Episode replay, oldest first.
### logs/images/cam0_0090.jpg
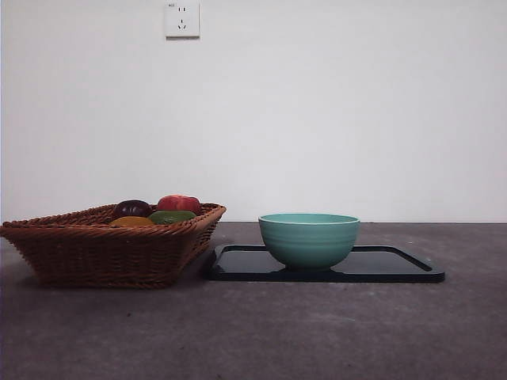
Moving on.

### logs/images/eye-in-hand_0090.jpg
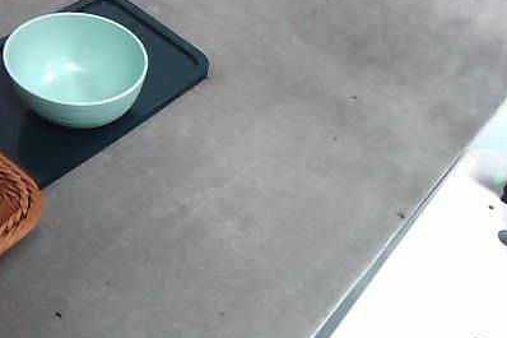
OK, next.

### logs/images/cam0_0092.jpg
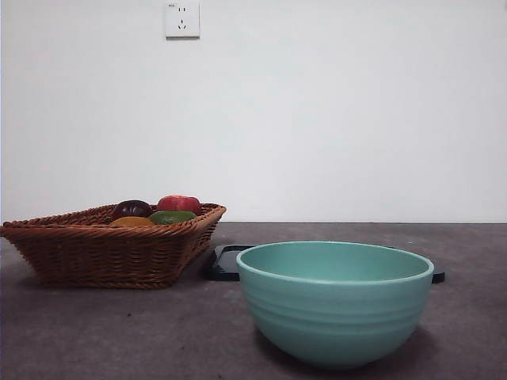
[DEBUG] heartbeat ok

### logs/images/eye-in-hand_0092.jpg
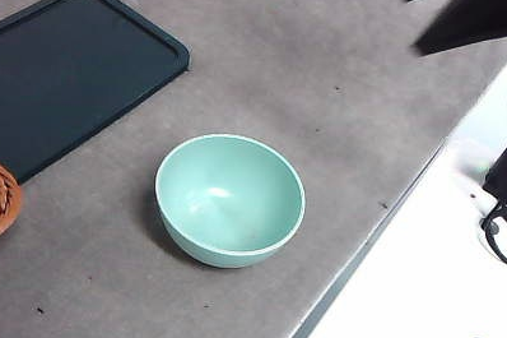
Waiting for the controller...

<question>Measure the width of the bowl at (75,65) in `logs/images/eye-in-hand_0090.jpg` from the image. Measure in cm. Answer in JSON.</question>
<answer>{"result_cm": 11.7}</answer>
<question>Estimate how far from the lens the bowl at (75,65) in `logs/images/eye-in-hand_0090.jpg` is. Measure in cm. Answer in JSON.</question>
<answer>{"result_cm": 55.9}</answer>
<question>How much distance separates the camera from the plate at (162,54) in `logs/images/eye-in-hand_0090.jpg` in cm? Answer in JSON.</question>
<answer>{"result_cm": 61.5}</answer>
